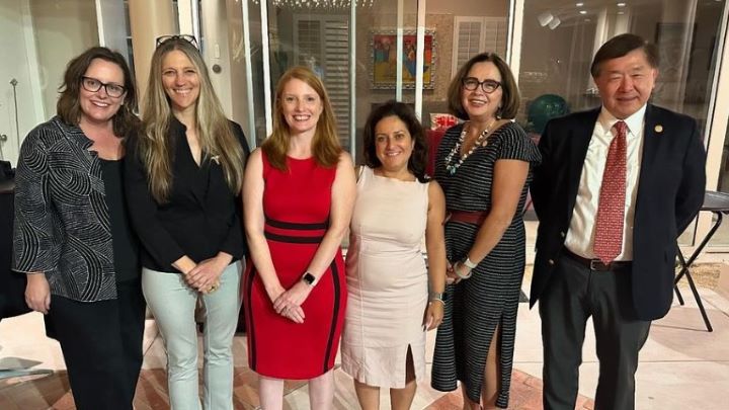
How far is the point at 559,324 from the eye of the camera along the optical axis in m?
1.89

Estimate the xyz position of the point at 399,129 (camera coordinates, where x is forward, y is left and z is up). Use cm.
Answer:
(169, -12, 26)

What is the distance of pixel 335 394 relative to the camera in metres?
2.51

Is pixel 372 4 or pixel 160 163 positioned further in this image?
pixel 372 4

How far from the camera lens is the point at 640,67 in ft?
5.13

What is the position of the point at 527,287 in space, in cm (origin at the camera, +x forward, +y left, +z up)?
(400, -129, -65)

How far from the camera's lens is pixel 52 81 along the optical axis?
520 cm

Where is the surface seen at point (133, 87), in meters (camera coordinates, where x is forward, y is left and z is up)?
(1.72, 0.79, 0.40)

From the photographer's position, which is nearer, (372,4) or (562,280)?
(562,280)

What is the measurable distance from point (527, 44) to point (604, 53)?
3793 mm

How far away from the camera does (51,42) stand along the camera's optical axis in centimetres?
507

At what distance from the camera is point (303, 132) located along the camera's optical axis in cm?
170

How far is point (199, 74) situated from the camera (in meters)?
1.65

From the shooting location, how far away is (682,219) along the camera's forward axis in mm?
1805

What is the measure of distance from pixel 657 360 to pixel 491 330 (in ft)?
5.50

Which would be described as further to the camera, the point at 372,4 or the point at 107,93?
the point at 372,4

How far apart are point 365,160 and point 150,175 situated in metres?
0.72

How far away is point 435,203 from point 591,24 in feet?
14.6

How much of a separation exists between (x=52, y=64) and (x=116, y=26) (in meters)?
0.95

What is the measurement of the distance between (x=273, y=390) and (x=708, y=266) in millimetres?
4336

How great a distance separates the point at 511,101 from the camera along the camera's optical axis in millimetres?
1796
